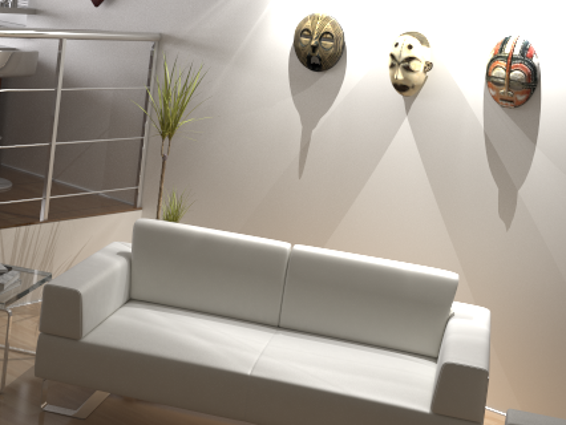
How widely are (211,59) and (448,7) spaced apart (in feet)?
4.93

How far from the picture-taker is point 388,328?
5.18 metres

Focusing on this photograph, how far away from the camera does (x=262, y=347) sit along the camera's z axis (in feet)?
16.3

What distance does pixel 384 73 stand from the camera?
5.94m

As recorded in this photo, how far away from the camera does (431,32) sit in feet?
18.9

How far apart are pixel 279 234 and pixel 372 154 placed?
2.43 feet

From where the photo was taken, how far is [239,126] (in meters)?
6.51

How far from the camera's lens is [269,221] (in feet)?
21.2

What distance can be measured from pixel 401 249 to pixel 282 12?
140 centimetres

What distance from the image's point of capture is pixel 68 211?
6.62 metres

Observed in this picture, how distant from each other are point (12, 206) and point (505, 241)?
8.93 ft

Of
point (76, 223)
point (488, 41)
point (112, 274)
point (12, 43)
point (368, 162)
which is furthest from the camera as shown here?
point (12, 43)

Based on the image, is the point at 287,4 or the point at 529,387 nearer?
the point at 529,387

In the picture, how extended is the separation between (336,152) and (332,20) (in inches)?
27.1

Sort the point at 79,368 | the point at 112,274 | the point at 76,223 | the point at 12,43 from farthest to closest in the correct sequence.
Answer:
1. the point at 12,43
2. the point at 76,223
3. the point at 112,274
4. the point at 79,368

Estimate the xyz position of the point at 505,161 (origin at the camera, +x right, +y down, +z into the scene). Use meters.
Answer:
(1.04, -0.25, 5.63)

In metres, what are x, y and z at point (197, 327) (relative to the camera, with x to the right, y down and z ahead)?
(-0.37, 0.48, 5.09)

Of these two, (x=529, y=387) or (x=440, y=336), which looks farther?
(x=529, y=387)

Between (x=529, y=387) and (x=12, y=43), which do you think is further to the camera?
(x=12, y=43)

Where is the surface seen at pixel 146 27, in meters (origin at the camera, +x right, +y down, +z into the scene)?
(-0.81, -1.09, 6.84)

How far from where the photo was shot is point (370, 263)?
17.1ft

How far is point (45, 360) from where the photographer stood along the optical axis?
4833mm

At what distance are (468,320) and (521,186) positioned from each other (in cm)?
83
